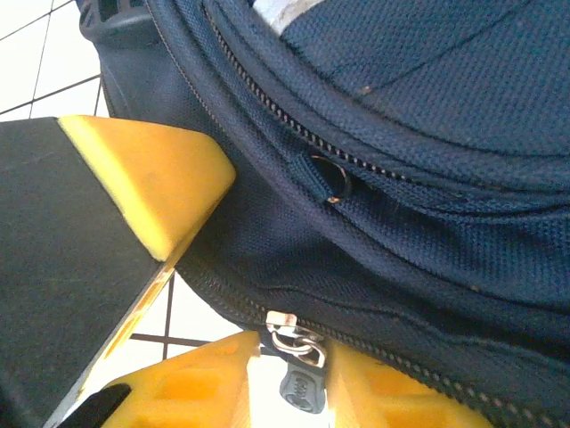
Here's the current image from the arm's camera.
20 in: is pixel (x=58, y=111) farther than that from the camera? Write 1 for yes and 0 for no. 0
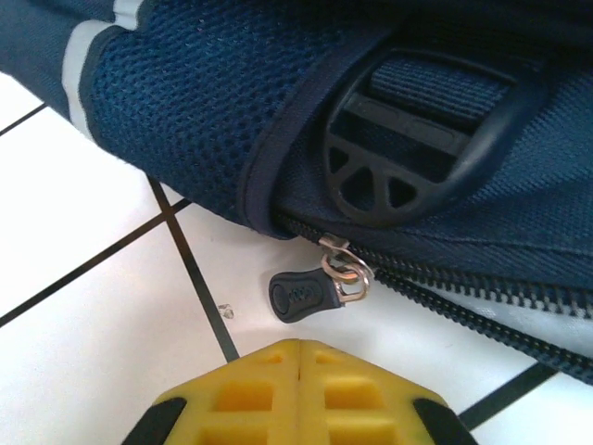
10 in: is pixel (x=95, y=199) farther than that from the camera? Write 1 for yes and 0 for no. 0
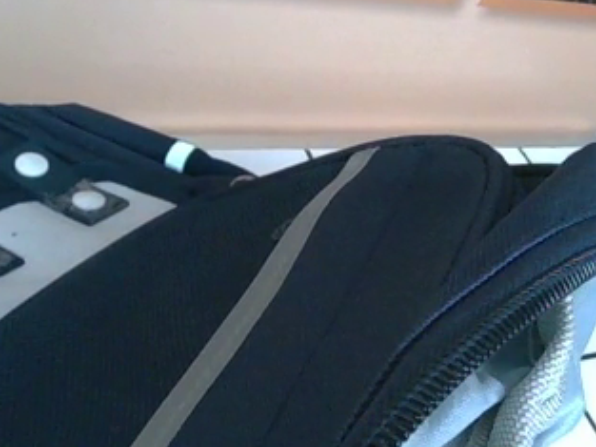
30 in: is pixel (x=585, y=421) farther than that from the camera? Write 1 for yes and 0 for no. 0
